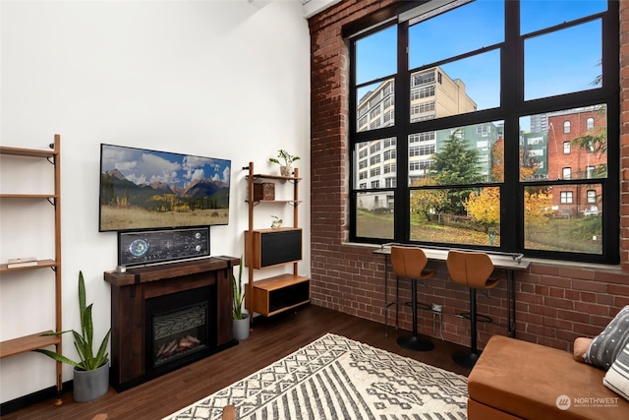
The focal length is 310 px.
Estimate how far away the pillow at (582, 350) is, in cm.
212.3
